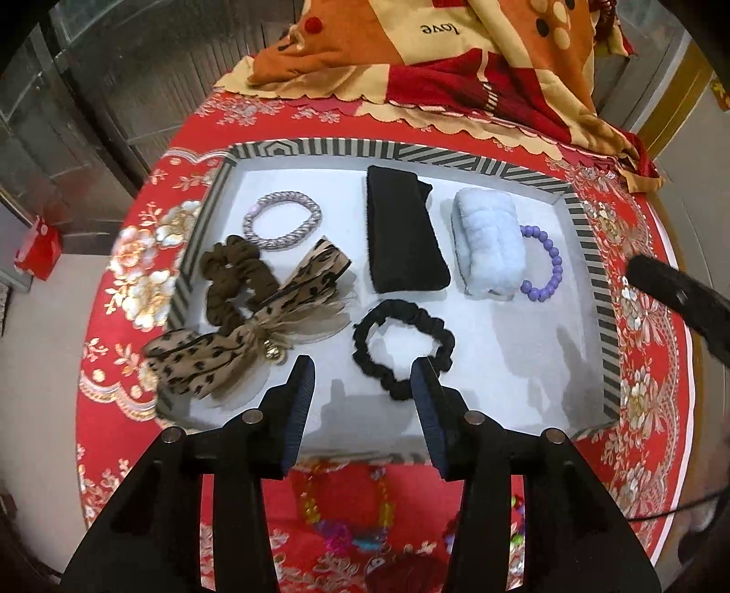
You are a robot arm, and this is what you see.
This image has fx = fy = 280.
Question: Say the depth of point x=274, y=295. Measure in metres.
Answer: 0.163 metres.

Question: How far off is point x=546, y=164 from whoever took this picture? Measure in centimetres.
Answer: 26.9 centimetres.

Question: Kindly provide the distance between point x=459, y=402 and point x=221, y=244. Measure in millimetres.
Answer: 191 millimetres.

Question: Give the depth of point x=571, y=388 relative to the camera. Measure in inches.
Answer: 7.0 inches.

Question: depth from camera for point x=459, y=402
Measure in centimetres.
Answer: 8.8 centimetres.

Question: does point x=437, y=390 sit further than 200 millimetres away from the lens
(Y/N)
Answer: N.

